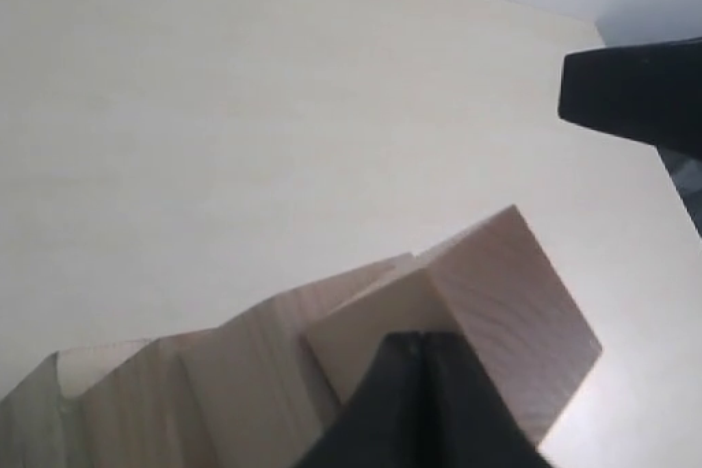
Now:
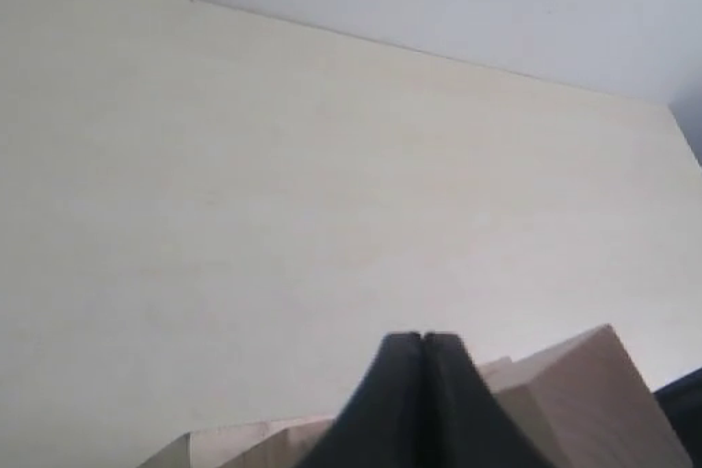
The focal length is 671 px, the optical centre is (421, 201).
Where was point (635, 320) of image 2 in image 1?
[557, 235]
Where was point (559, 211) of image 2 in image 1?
[482, 126]
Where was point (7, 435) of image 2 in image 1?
out of view
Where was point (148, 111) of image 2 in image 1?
[13, 4]
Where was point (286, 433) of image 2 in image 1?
[157, 344]
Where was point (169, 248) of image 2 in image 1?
[43, 158]
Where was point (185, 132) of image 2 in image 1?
[59, 29]
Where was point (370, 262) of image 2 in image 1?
[280, 176]
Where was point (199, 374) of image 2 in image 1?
[84, 295]
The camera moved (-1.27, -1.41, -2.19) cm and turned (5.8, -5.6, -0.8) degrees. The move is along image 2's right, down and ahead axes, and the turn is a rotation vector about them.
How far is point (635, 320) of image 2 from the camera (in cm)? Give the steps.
Match in image 1: (557, 235)
Lens distortion: small
Without the rotation = (557, 235) rotated by (-5.8, 5.6, 0.8) degrees = (628, 308)
Disparity in y = 308 − 320 = -12 px
Pixels from centre = 308 − 201 = 107 px
Depth = (focal length × move down − pixels from centre × move ahead) / disparity = (671 × (-1.41) − 107 × (-2.19)) / (-12) = (-946.11 − (-234.33)) / (-12) = -711.78 / (-12) = 59.3 cm
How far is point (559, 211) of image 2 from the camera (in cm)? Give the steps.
Match in image 1: (482, 126)
Lens distortion: small
Without the rotation = (482, 126) rotated by (-5.8, 5.6, 0.8) degrees = (549, 195)
Disparity in y = 195 − 211 = -16 px
Pixels from centre = 195 − 201 = -6 px
Depth = (focal length × move down − pixels from centre × move ahead) / disparity = (671 × (-1.41) − (-6) × (-2.19)) / (-16) = (-946.11 − 13.14) / (-16) = -959.25 / (-16) = 60.0 cm
